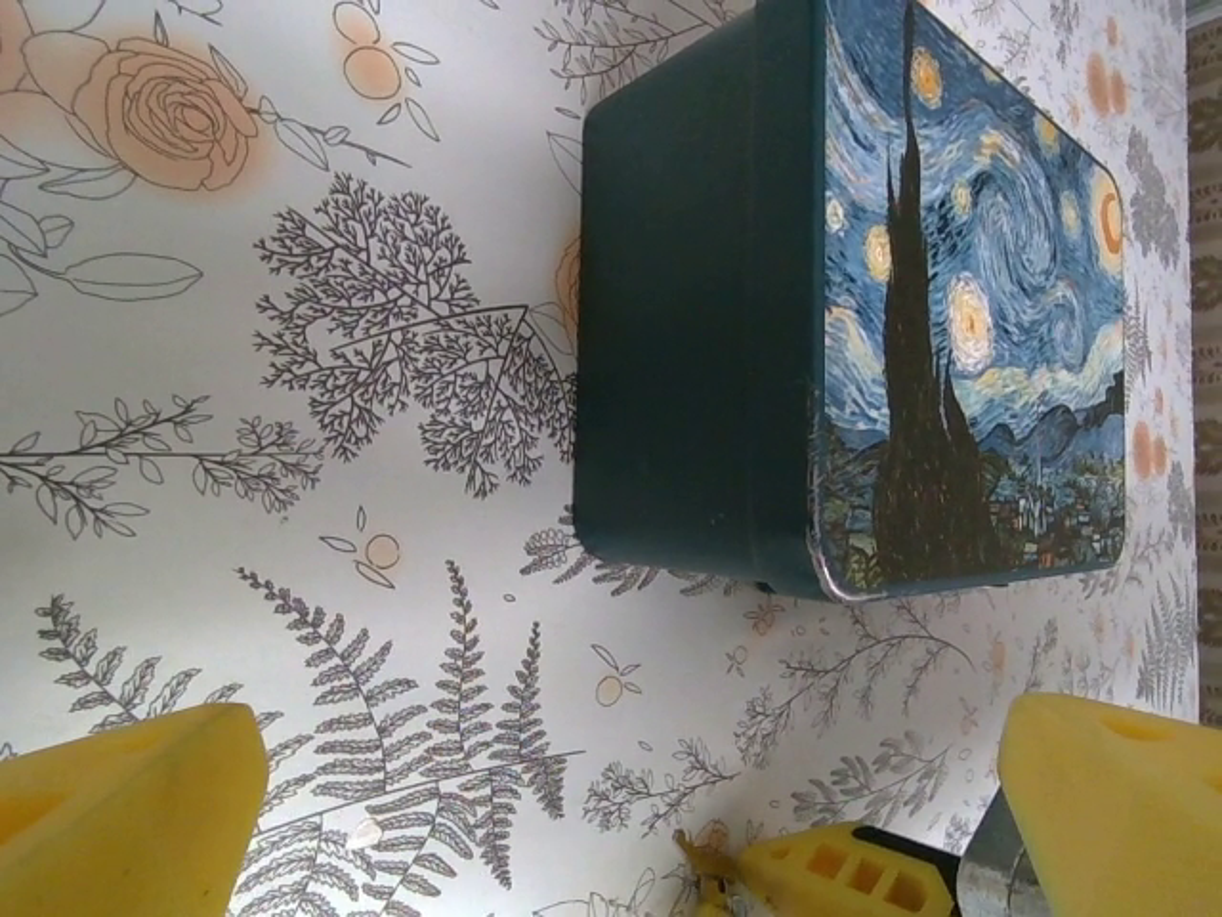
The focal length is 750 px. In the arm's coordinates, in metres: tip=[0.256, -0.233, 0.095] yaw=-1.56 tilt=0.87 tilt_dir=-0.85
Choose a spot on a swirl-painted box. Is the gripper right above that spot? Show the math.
Swirl-painted box: pixel (850, 342)
Going straight down, the gripper lands at: (369, 649)
Error right in the image ≈ 0.060 m
Error up in the image ≈ 0.058 m
Image right, in the arm's axes = (cos(yaw), sin(yaw)) = (cos(-1.56), sin(-1.56)) = (0.011, -1.000)
Image up, in the arm's axes = (-sin(yaw), cos(yaw)) = (1.000, 0.011)
Move = error right × image right + error up × image up = 0.060 × (0.011, -1.000) + 0.058 × (1.000, 0.011) = (0.059, -0.059) m
Target = tip + move = (0.256, -0.233) + (0.059, -0.059) = (0.315, -0.292) m
Distance to move = √(0.059² + (-0.059)²) = 0.083 m
Lined up (within 0.02 m)? 0.083 ≥ 0.02, so no
